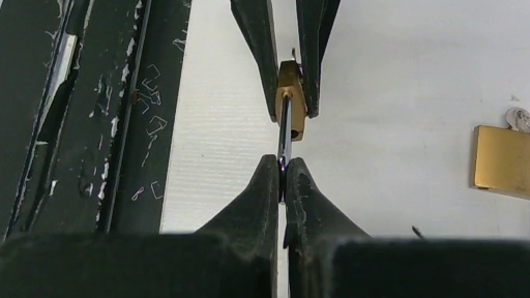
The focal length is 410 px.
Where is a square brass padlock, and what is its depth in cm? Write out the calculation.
Position in the image: (513, 161)
Endpoints: (509, 195), (519, 132)
Span in the image = √((519 - 509)² + (195 - 132)²) = 64 px
True span ≈ 4.6 cm
Depth = focal length × true span / span in the image = 410 × 4.6 / 64 = 29.5 cm
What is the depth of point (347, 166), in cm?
30.0
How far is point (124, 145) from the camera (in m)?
0.32
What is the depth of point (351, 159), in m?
0.30
